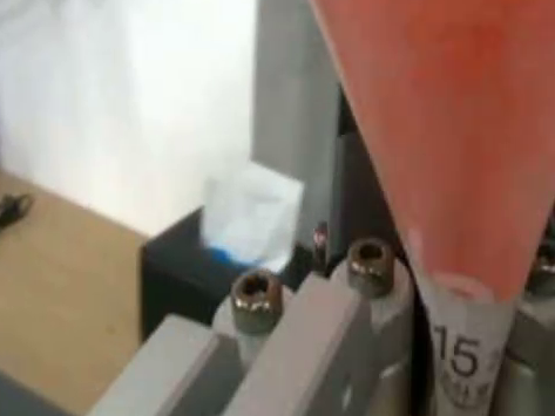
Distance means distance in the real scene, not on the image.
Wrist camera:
A straight line from the point at x=126, y=88 to the point at x=254, y=249 would be 12.4 inches long.
The scene depth at the point at x=51, y=22 is 36.3 inches.
The point at x=146, y=191 lies at a distance from the point at x=73, y=76 of about 7.1 inches.
The point at x=295, y=258 lies at roughly 26.8 inches from the camera.
Looking through the camera, the point at x=73, y=76 is about 36.3 inches away.
From the look of it, the point at x=146, y=191 is 35.3 inches from the camera.
The distance between the camera and the point at x=254, y=249 comes out to 27.0 inches.
